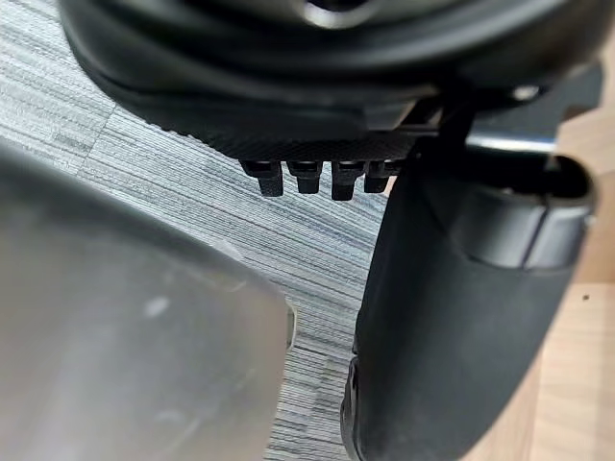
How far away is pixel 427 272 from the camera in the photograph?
0.047 meters

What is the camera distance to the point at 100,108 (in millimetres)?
451

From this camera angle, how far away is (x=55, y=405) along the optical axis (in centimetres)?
9.4

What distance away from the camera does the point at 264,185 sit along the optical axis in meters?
0.145

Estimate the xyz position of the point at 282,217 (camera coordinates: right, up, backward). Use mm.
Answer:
(-72, 51, -540)

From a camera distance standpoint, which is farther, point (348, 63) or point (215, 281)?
point (215, 281)

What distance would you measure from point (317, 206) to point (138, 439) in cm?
48.8

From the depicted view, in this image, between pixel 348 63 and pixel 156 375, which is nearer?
pixel 348 63

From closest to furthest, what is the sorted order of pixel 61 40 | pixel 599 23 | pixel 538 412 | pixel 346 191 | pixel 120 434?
pixel 599 23, pixel 120 434, pixel 346 191, pixel 61 40, pixel 538 412

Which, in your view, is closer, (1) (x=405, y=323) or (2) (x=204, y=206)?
(1) (x=405, y=323)

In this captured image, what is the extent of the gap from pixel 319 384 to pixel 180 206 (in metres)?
0.395

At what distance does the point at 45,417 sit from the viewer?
0.301 ft

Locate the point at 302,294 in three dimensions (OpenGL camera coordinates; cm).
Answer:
(-3.4, -9.3, -53.3)

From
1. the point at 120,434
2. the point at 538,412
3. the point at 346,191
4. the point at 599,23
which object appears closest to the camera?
the point at 599,23

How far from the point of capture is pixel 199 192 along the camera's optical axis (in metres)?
0.491

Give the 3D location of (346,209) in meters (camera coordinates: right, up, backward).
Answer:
(0.054, 0.072, -0.592)

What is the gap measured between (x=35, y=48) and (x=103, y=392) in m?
0.602

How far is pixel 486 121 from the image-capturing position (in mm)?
46

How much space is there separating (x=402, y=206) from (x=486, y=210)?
0.015m

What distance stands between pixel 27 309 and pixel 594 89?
0.152m

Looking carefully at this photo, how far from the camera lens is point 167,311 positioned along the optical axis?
11.8 centimetres

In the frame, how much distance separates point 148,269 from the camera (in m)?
0.114

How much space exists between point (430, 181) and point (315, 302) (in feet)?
1.669
